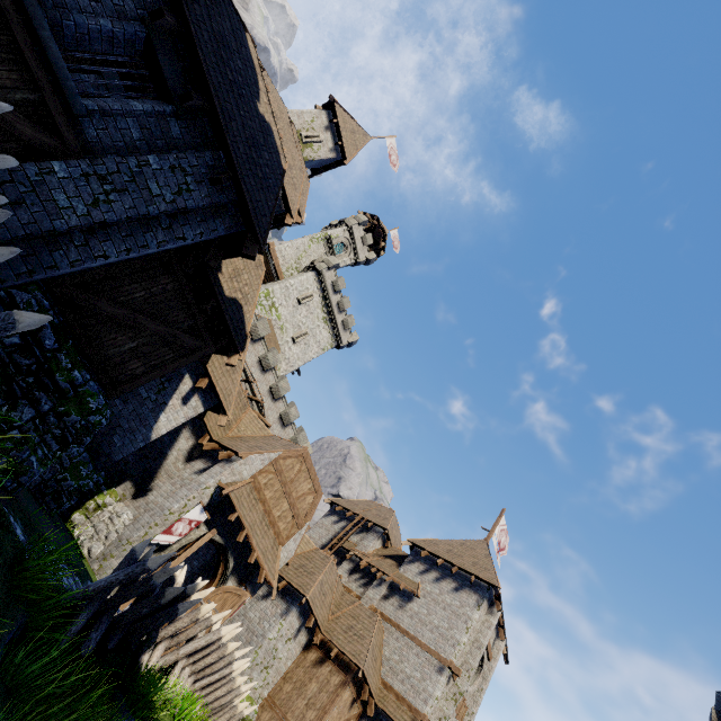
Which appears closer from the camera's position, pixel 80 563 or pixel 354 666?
pixel 80 563

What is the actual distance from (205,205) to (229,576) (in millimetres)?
15228

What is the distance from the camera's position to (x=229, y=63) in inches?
319

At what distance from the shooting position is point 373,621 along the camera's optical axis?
21312 mm

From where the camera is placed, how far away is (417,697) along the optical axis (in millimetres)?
19016

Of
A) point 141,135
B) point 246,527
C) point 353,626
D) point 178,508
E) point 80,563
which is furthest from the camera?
point 353,626

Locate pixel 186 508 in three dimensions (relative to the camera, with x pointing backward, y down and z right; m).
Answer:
(-14.03, 5.77, -6.77)

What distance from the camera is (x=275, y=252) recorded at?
41344 mm

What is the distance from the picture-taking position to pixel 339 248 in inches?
1953

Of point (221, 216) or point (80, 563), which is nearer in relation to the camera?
point (221, 216)

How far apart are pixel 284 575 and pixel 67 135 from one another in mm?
21242

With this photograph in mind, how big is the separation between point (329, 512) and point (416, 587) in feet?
35.1

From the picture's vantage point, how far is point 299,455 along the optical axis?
18000mm

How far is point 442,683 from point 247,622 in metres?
11.0

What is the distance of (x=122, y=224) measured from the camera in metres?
6.62

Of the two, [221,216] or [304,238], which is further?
[304,238]

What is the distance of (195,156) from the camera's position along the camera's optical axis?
7250mm

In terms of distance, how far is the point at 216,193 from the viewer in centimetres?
763

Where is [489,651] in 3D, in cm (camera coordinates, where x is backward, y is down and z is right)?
(-2308, 1864, 826)

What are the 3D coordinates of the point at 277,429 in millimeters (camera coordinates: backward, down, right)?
(-34594, 6648, -7946)

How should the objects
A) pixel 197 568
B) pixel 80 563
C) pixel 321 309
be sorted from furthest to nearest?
1. pixel 321 309
2. pixel 197 568
3. pixel 80 563

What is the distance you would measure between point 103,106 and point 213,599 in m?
16.9

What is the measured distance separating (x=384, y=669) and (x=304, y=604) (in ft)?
21.1
